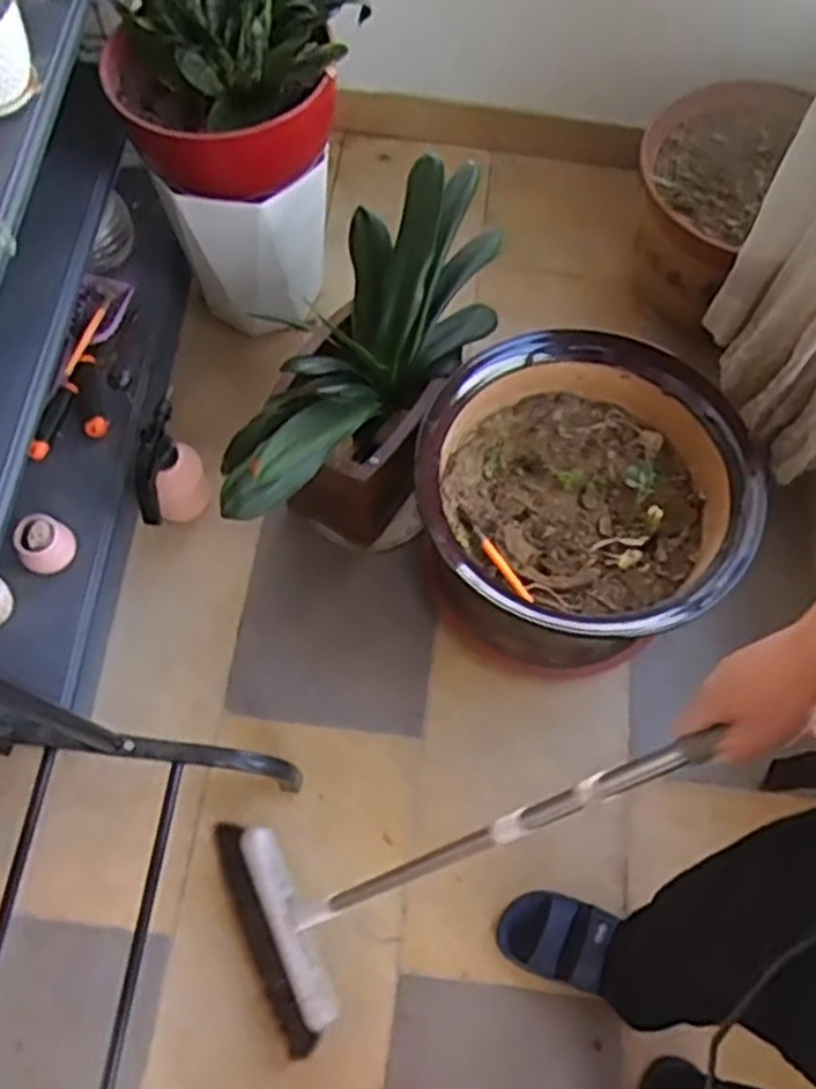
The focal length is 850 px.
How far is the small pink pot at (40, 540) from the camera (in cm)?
116.5
